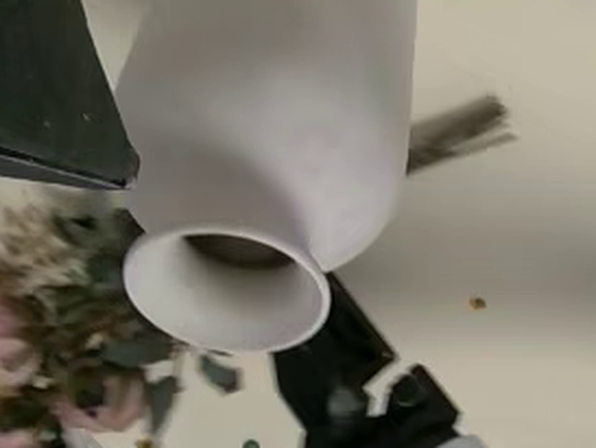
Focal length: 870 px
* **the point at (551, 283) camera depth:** 15.8 inches
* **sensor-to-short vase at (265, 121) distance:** 8.1 inches
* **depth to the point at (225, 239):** 9.2 inches
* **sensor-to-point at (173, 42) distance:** 8.7 inches
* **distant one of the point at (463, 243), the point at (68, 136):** the point at (463, 243)
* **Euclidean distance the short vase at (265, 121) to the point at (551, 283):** 9.3 inches
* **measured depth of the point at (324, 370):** 13.6 inches
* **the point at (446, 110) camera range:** 13.1 inches
